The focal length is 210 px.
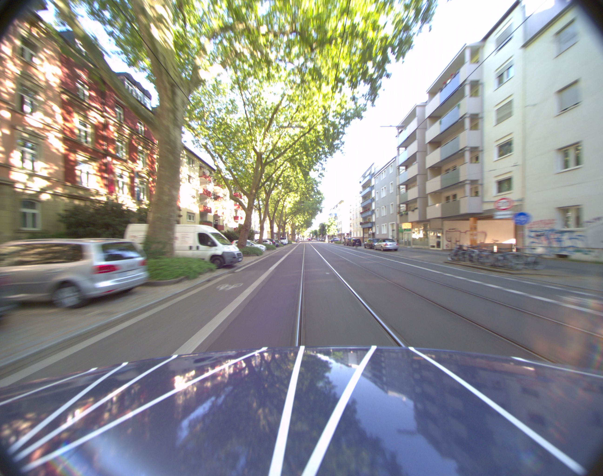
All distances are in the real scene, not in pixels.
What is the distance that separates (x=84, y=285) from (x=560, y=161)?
72.9 feet

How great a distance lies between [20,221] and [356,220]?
5921cm

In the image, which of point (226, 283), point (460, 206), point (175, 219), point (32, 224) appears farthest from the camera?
point (460, 206)

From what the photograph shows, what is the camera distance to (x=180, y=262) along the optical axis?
363 inches

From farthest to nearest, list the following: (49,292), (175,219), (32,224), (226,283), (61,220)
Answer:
(61,220)
(32,224)
(175,219)
(226,283)
(49,292)

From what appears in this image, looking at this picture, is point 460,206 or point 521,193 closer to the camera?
point 521,193

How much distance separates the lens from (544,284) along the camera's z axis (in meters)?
7.84

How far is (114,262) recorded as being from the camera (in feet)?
18.1

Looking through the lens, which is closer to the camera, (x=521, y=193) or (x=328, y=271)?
(x=328, y=271)

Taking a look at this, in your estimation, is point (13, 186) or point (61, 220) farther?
point (61, 220)

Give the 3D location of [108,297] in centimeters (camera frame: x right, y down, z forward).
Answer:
(-467, 136, 509)

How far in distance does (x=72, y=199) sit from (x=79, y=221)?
2.67m

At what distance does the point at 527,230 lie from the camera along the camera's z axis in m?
14.2

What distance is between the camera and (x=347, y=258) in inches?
644

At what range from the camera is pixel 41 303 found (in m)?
4.80

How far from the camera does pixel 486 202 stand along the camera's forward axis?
17506mm

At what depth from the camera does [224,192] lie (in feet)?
148

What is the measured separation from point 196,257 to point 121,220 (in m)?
9.22

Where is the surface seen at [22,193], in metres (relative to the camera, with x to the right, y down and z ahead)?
(-16.90, -2.83, 12.79)

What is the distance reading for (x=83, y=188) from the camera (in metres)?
16.5

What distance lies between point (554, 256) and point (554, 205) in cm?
302

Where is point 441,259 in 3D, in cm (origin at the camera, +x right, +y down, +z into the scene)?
(1030, 144, 1574)

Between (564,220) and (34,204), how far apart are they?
109ft
